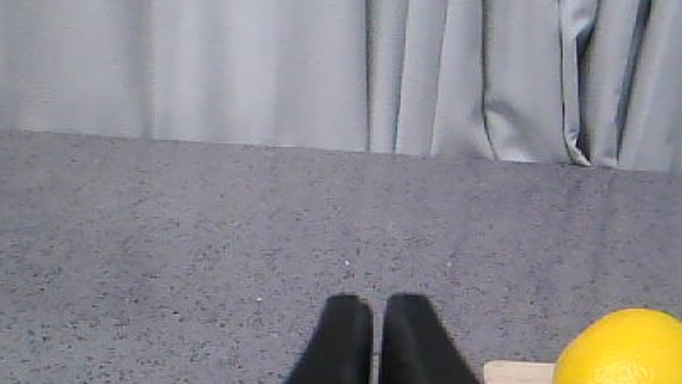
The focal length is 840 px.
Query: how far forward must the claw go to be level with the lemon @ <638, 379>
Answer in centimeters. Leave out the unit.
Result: 20.3
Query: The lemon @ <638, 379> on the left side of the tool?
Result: No
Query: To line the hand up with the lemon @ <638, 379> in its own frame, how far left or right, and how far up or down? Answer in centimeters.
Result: right by 11.5, then down by 16.3
